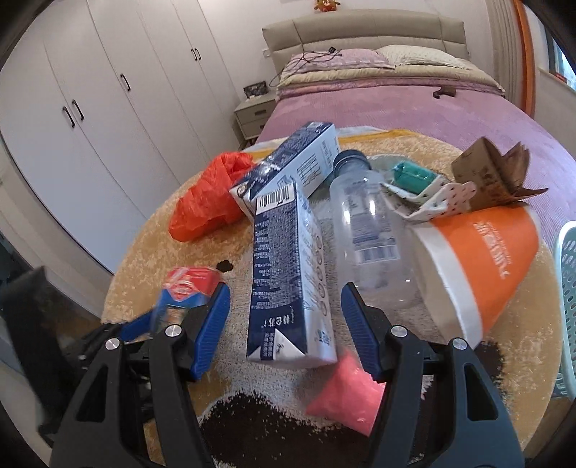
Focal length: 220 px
depth reading for the spot at (x=334, y=264) (inches):
7.3
the spot at (x=129, y=183) range from camera (inches):
34.9
the spot at (x=409, y=352) distance to camera (inches):
2.4
straight-line distance the spot at (x=409, y=352) to the spot at (x=265, y=243) (inches):
4.3
the spot at (x=459, y=266) depth estimate (inches):
3.9
the spot at (x=265, y=243) vs the spot at (x=186, y=201) nearer:
spot at (x=265, y=243)
